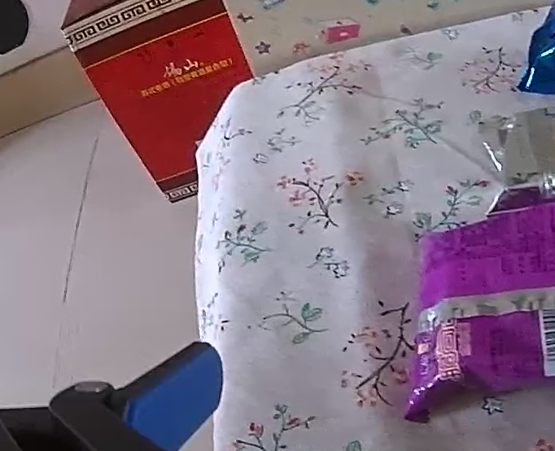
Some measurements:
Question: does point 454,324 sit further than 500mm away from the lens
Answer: No.

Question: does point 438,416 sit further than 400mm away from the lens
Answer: No.

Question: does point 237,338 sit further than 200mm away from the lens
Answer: Yes.

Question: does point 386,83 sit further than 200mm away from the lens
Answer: Yes.

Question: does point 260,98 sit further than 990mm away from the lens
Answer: No.

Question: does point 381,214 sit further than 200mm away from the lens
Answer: Yes.

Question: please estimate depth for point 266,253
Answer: 334mm.

